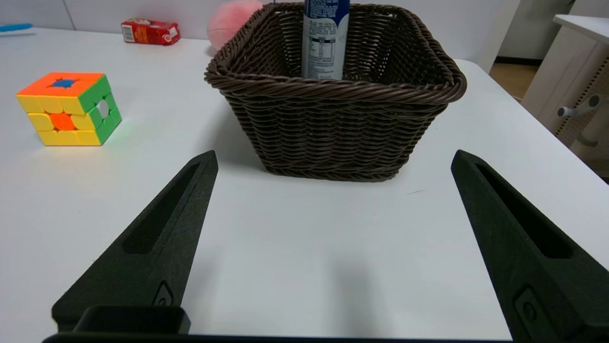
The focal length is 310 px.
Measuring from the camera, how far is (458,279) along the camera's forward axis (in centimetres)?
22.4

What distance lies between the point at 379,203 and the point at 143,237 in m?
0.226

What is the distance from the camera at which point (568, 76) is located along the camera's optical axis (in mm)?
1277

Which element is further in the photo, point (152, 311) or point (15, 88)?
point (15, 88)

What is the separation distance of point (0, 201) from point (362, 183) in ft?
1.016

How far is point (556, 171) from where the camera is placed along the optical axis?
33.8 cm

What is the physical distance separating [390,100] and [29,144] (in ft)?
1.168

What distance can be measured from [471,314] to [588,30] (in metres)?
1.397

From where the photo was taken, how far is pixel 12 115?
355mm

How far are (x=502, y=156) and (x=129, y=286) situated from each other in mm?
393

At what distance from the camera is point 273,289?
0.683ft

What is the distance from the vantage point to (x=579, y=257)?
0.252 ft

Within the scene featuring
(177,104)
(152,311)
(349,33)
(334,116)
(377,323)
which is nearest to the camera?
(152,311)

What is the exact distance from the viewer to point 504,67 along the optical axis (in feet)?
8.859

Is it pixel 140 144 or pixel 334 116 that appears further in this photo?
pixel 140 144

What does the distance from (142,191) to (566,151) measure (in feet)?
1.562

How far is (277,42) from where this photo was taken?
413 millimetres

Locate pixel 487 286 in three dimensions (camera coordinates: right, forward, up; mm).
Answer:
(130, 220, -79)

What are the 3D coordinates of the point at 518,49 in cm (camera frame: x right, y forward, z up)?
(192.7, 279.4, 114.7)

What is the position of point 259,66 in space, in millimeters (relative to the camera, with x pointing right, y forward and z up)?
(-50, 324, 114)

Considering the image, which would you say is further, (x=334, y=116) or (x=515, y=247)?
(x=334, y=116)

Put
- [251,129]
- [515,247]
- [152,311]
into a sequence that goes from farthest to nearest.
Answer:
[251,129] → [515,247] → [152,311]

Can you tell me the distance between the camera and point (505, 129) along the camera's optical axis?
408mm
